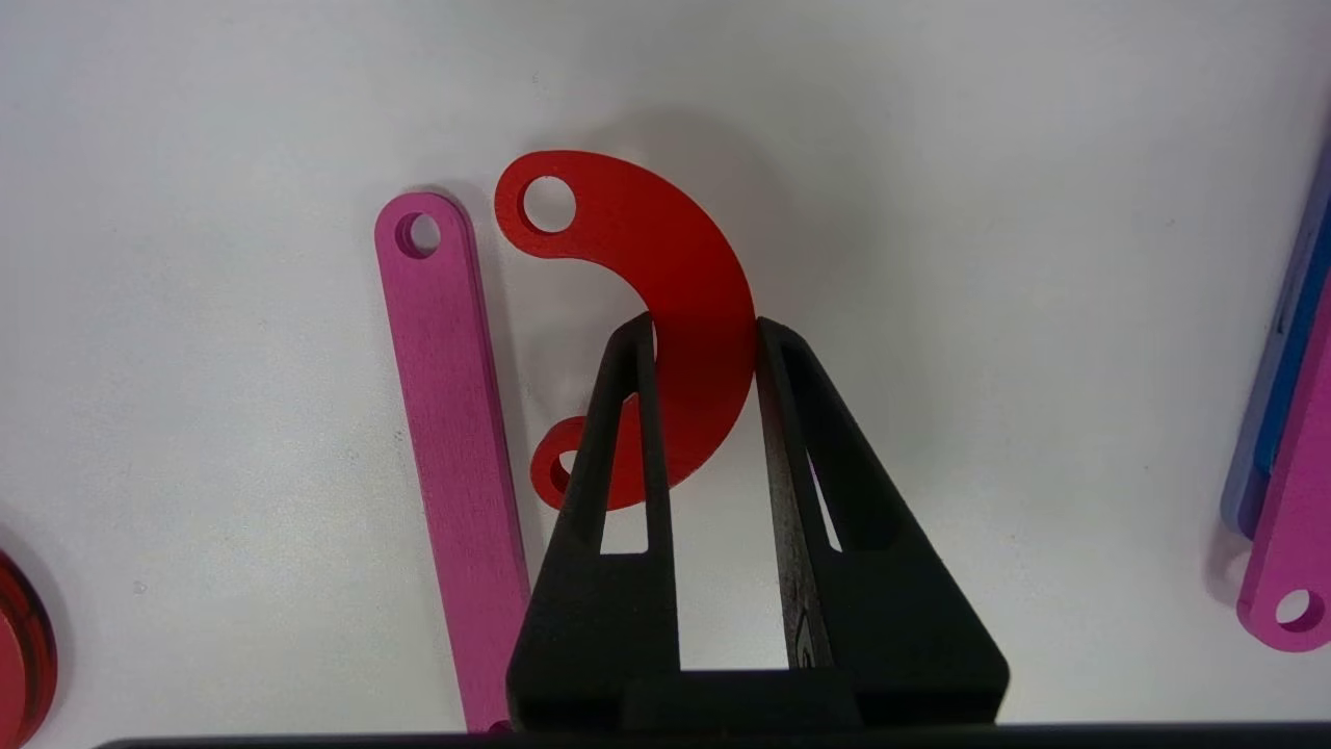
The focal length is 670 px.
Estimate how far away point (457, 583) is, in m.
0.147
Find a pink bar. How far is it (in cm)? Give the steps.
Location: (446, 415)
Edges: (416, 466), (506, 450)
Apparent span = sqrt((506 - 416)^2 + (466 - 450)^2) = 91 px
Actual span ≈ 2.0 cm
Distance = focal length * actual span / apparent span = 670 * 2.0 / 91 = 14.7 cm
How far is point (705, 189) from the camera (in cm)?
13.7
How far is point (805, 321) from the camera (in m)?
0.141
